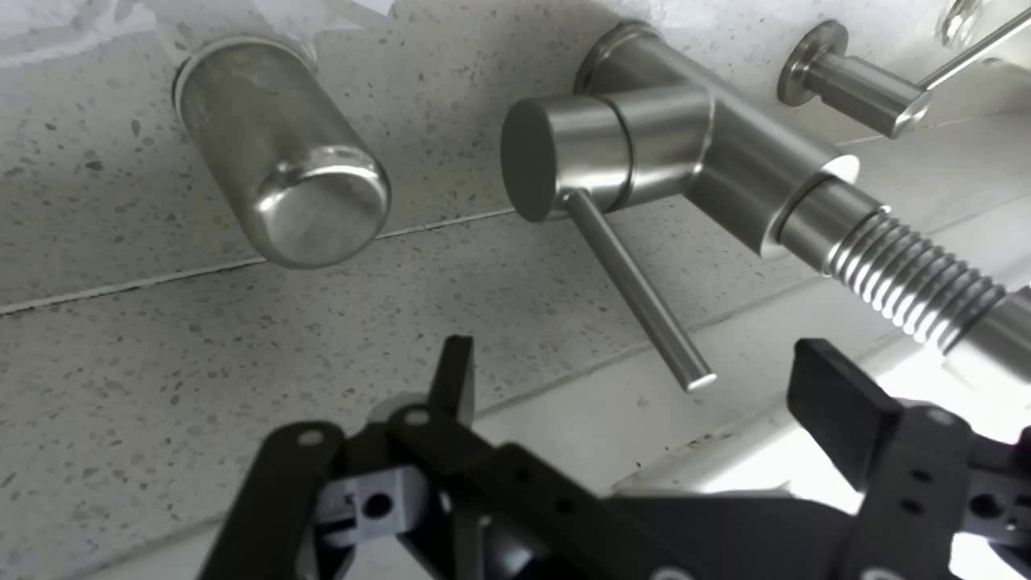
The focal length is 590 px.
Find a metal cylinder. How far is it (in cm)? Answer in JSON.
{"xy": [299, 174], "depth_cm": 15.2}
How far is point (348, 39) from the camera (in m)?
0.202
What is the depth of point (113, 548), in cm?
15.1
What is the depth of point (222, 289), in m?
0.222
